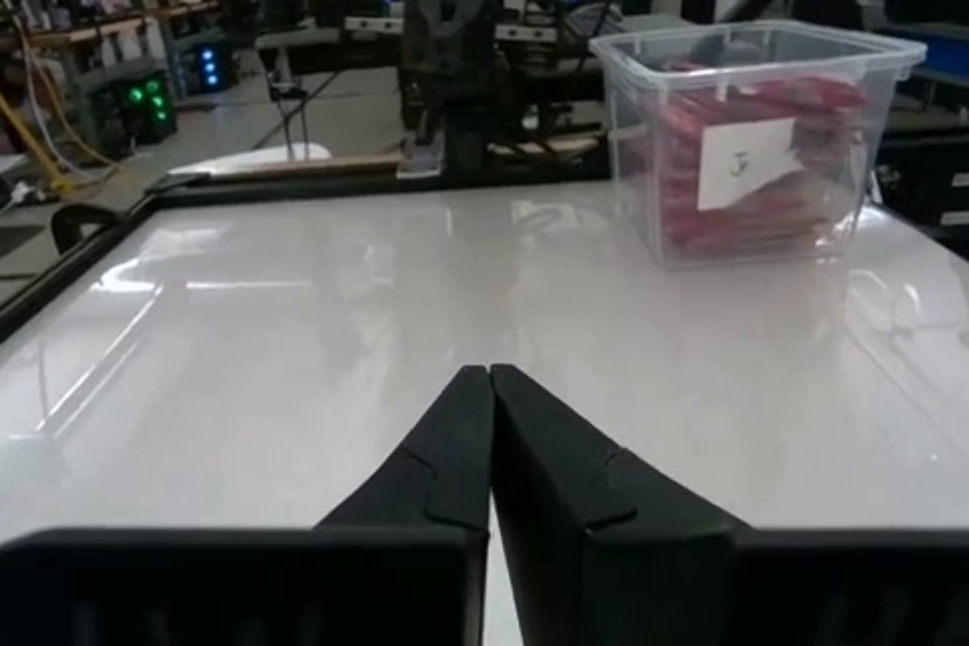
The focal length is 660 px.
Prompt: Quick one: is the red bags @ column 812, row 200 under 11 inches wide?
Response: Yes.

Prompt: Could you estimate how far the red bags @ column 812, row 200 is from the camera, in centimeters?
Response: The depth is 48 centimeters.

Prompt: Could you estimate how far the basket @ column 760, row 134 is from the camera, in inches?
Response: 17 inches or so.

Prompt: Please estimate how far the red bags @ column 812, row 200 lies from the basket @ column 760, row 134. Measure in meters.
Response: It's about 0.08 meters.

